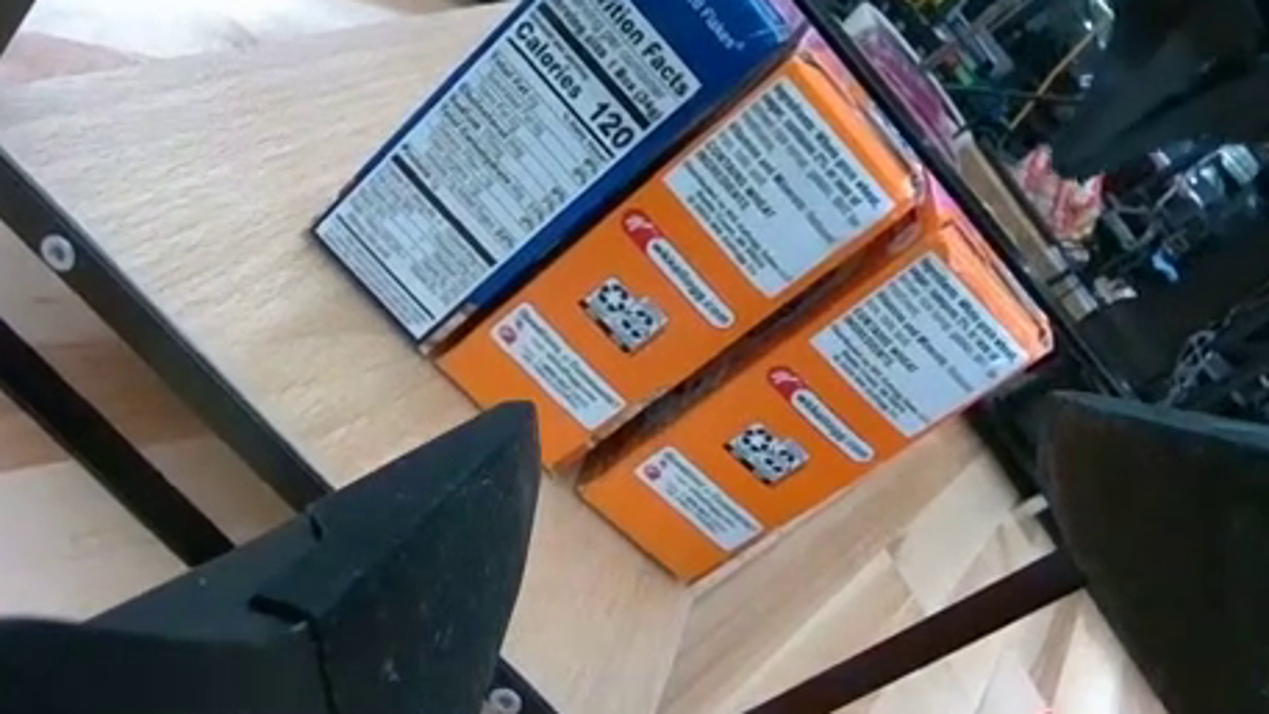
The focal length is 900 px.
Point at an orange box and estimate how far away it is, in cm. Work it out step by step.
Position in the image: (781, 193)
Edge pixels: (625, 198), (742, 335)
Span in the image = sqrt((742 - 625)**2 + (335 - 198)**2) = 180 px
Real span ~ 4.0 cm
Depth = focal length * real span / span in the image = 900 * 4.0 / 180 = 20.0 cm
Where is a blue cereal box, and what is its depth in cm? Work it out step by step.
Position in the image: (645, 29)
Edge pixels: (487, 42), (628, 184)
Span in the image = sqrt((628 - 487)**2 + (184 - 42)**2) = 200 px
Real span ~ 4.1 cm
Depth = focal length * real span / span in the image = 900 * 4.1 / 200 = 18.4 cm
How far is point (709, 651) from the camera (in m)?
0.328
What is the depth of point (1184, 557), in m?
0.077
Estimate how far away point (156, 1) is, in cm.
31.2
